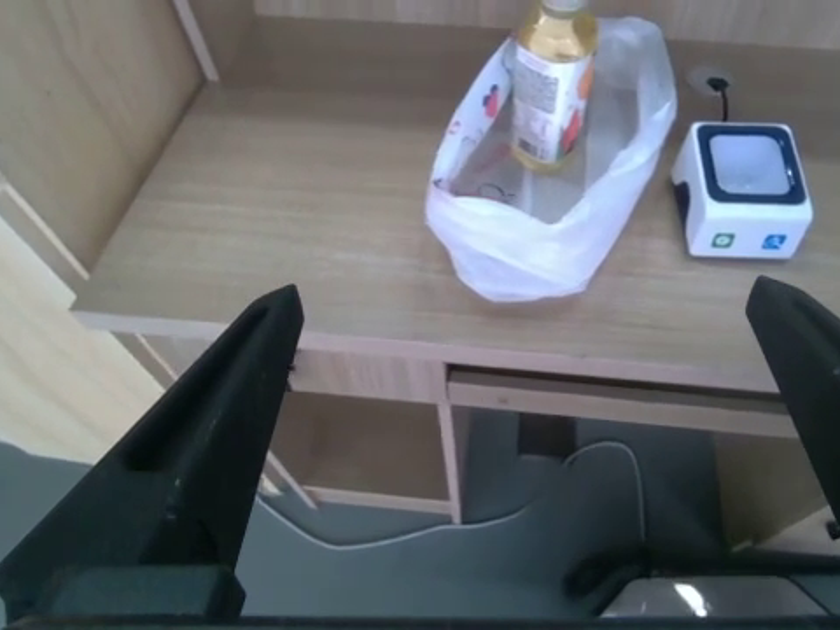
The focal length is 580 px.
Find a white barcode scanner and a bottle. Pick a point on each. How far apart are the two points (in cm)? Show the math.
White barcode scanner: pixel (742, 200), depth ≈ 49.5 cm
Bottle: pixel (557, 37), depth ≈ 48.2 cm
Difference across the image ≈ 20.9 cm
Depth difference = 49.5 - 48.2 = 1.3 cm
Total distance = √(difference across the image² + depth difference²) = √(20.9² + 1.3²) = 20.9 cm
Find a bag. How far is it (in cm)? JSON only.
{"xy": [529, 226], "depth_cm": 43.3}
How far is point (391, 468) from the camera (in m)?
1.040
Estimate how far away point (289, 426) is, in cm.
94.4
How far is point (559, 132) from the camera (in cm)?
55.3
